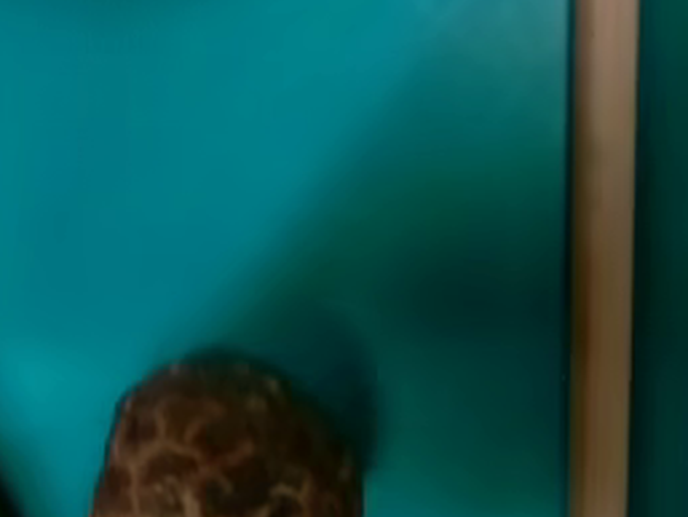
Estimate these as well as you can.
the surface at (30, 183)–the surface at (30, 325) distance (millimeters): 22
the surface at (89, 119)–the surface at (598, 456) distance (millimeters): 85
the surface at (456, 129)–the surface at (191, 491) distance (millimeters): 58
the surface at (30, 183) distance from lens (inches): 5.1
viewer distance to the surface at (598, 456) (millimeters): 118
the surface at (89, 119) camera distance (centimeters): 12.7
